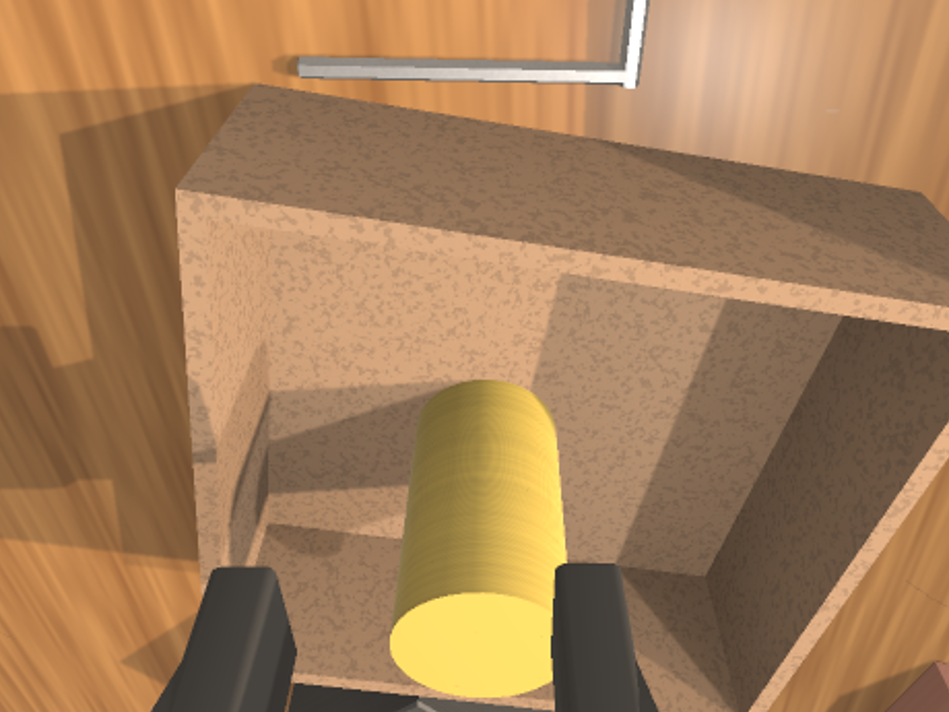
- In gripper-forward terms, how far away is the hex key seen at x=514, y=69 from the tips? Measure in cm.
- The hex key seen at x=514, y=69 is 8.1cm ahead.
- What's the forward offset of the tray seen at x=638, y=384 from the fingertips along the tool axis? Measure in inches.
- Roughly 3.2in ahead of the tips.
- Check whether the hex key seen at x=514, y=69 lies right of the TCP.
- yes
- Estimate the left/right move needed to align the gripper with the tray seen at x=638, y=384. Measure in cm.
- Something like 4.6cm to the right.
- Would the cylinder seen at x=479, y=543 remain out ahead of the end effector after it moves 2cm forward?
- yes
